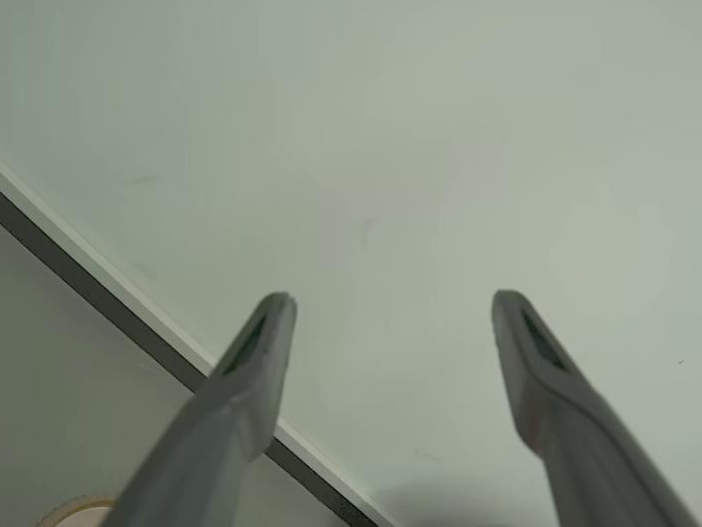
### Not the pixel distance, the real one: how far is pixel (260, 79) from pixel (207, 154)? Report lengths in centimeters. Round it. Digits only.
11

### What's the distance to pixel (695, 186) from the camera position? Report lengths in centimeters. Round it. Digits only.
53

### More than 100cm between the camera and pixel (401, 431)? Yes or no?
No

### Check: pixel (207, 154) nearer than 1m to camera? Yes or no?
Yes

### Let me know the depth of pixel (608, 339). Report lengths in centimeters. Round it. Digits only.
63

